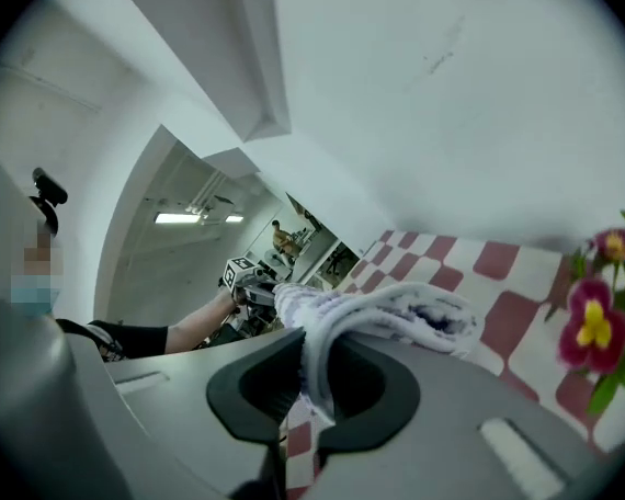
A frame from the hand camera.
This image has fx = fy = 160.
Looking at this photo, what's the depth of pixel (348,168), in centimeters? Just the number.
56.6
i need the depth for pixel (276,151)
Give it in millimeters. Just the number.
647
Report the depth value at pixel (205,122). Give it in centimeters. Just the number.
60.2
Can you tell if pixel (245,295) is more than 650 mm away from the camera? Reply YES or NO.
NO
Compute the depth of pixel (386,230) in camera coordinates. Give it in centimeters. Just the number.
71.4
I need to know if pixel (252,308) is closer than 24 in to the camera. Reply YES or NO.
YES
